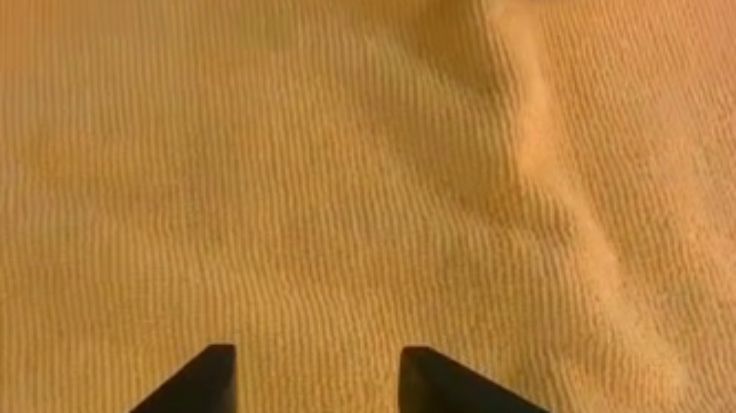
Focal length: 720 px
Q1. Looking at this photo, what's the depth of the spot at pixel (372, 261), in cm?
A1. ~19.2 centimeters

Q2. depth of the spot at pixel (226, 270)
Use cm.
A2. ~18.2 centimeters

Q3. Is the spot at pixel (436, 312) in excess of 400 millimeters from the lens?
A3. Nope

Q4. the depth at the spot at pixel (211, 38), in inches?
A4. ~8.0 inches

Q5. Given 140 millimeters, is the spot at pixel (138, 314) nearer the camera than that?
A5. Nope

